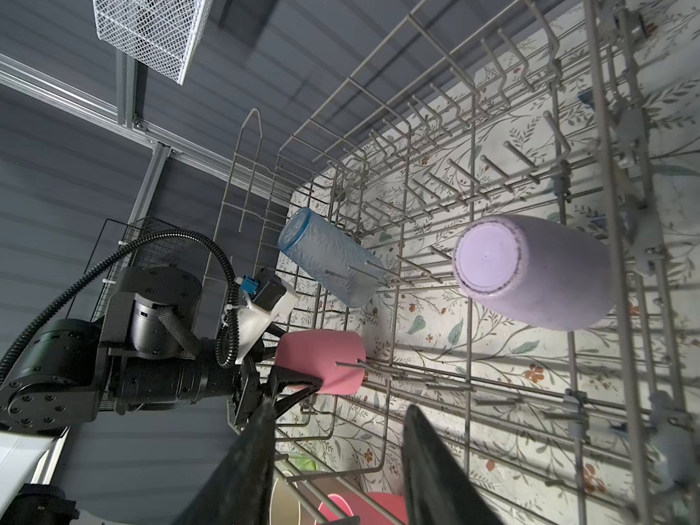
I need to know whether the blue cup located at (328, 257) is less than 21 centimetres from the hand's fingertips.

no

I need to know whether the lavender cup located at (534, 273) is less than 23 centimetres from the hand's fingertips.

yes

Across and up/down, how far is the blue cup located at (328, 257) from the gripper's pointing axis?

2.0 centimetres left; 9.8 centimetres down

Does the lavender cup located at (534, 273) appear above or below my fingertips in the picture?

above

